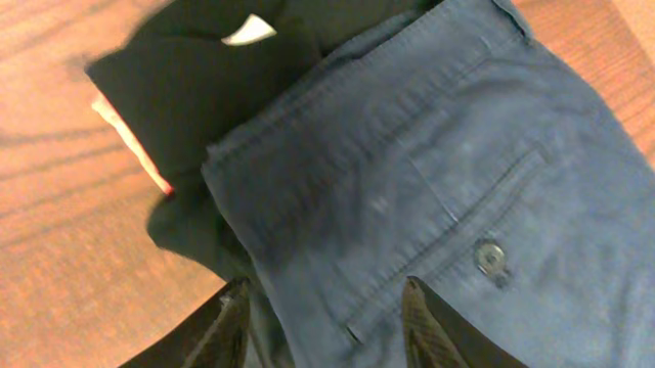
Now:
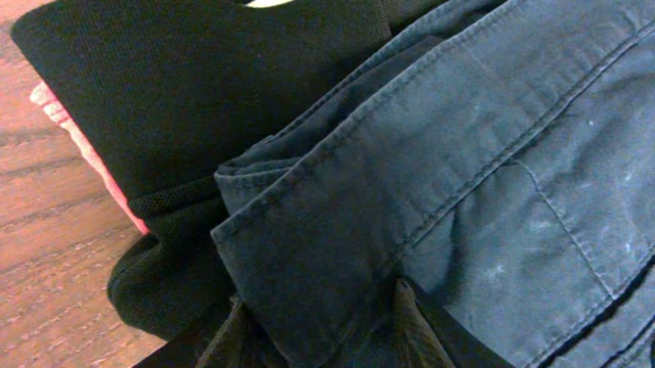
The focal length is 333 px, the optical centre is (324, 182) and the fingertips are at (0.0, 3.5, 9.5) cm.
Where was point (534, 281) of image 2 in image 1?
[405, 211]
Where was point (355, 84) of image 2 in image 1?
[294, 92]
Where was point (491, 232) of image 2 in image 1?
[378, 180]
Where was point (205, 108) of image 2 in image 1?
[204, 113]
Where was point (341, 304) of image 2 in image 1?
[277, 215]
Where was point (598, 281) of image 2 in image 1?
[444, 210]
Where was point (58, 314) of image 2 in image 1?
[116, 245]
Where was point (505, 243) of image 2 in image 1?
[387, 187]
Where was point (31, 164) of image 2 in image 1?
[93, 150]
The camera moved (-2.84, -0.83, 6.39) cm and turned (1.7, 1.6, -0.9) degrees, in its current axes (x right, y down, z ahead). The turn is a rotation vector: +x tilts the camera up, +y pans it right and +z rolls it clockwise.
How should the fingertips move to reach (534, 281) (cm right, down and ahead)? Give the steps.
Match in image 1: (405, 211)
Lens distortion: small
Corrected for the turn = (405, 211) rotated by (-1.7, -1.6, 0.9) degrees = (395, 222)
Disparity in x = 395 - 534 = -139 px
Pixels from centre = 395 - 324 = 71 px
Depth = (focal length * move right - pixels from centre * move ahead) / disparity = (333 * (-2.84) - 71 * 6.39) / (-139) = (-945.72 - 453.69) / (-139) = -1399.41 / (-139) = 10.1 cm
Right of the camera = (x - centre x) * depth / focal length = (534 - 324) * 10.1 / 333 = 6.4 cm
Down from the camera = (y - centre y) * depth / focal length = (281 - 182) * 10.1 / 333 = 3.0 cm
From the fingertips = (right, down, depth) - fingertips = (6.4, 3.0, 10.1) - (0.0, 3.5, 9.5) = (6.4, -0.5, 0.6) cm
Between the fingers? no
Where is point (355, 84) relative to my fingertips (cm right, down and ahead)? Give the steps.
Match in image 1: (294, 92)
Lens distortion: small
Corrected for the turn = (294, 92) rotated by (-1.7, -1.6, 0.9) degrees = (286, 102)
Disparity in x = 286 - 355 = -69 px
Pixels from centre = 286 - 324 = -38 px
Depth = (focal length * move right - pixels from centre * move ahead) / disparity = (333 * (-2.84) - (-38) * 6.39) / (-69) = (-945.72 - (-242.82)) / (-69) = -702.9 / (-69) = 10.2 cm
Right of the camera = (x - centre x) * depth / focal length = (355 - 324) * 10.2 / 333 = 0.9 cm
Down from the camera = (y - centre y) * depth / focal length = (84 - 182) * 10.2 / 333 = -3.0 cm
From the fingertips = (right, down, depth) - fingertips = (0.9, -3.0, 10.2) - (0.0, 3.5, 9.5) = (0.9, -6.5, 0.7) cm
Between the fingers? no
